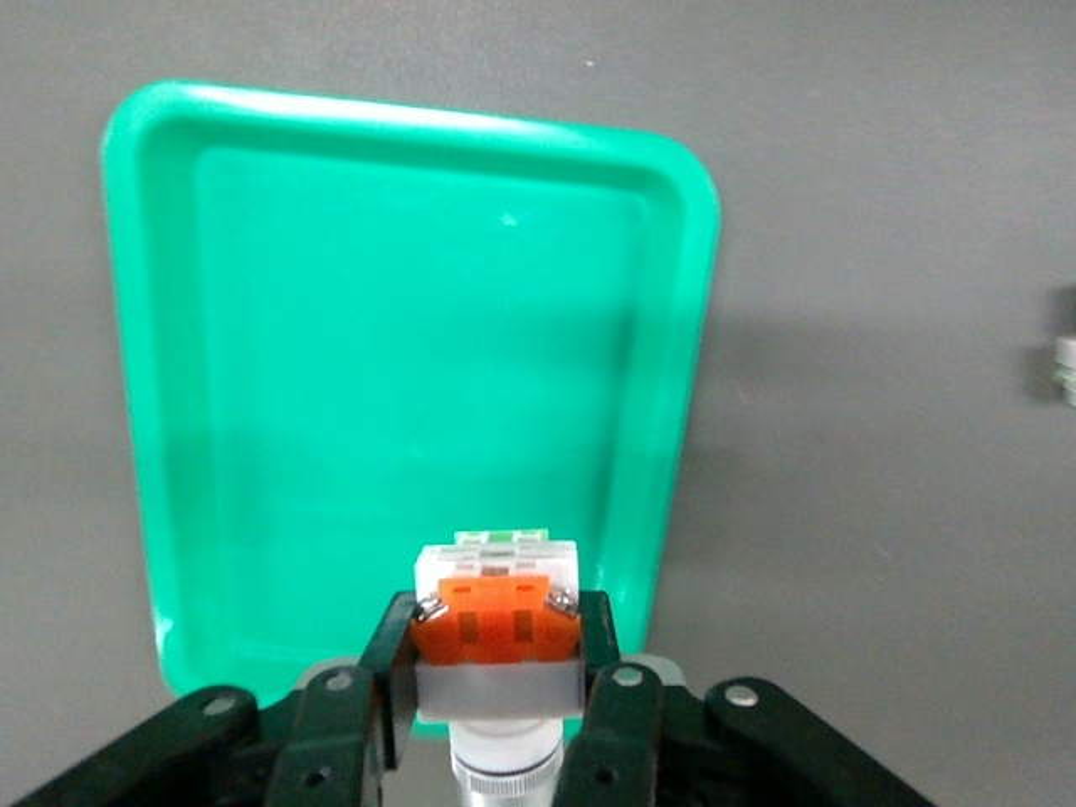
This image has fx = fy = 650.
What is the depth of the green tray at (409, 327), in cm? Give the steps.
Real span ≈ 26.5 cm
Opposite edges: (126, 381), (680, 442)
Span in pixels = √((680 − 126)² + (442 − 381)²) = 557 px
Depth = focal length × real span / span in pixels = 650 × 26.5 / 557 = 30.9 cm
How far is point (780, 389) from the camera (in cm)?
34.0
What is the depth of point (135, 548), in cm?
36.7
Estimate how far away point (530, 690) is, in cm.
14.3
